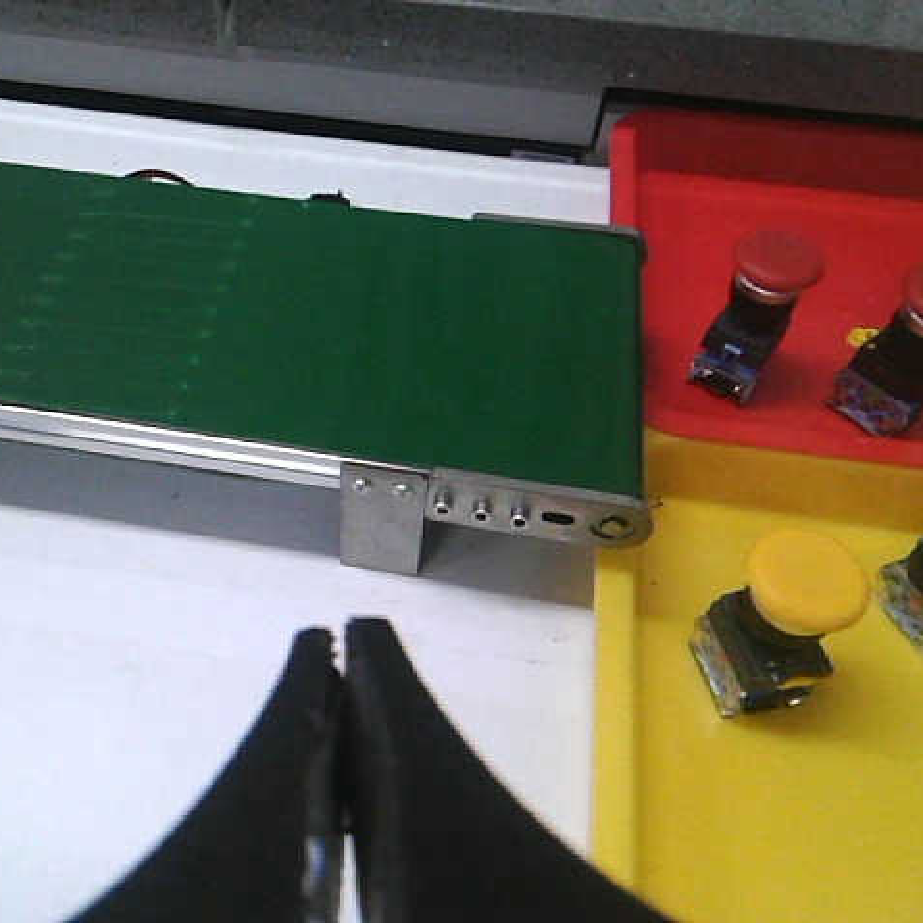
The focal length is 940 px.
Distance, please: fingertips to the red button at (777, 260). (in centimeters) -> 35.8 centimetres
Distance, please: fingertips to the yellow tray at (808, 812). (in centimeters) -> 28.7 centimetres
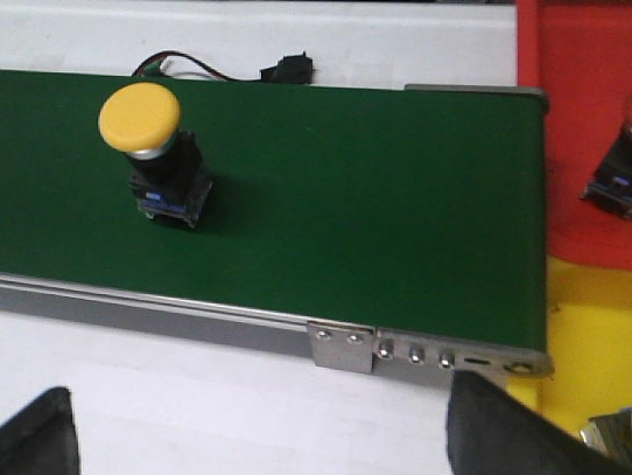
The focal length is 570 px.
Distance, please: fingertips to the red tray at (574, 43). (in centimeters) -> 42.4 centimetres
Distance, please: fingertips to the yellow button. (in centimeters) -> 18.0 centimetres
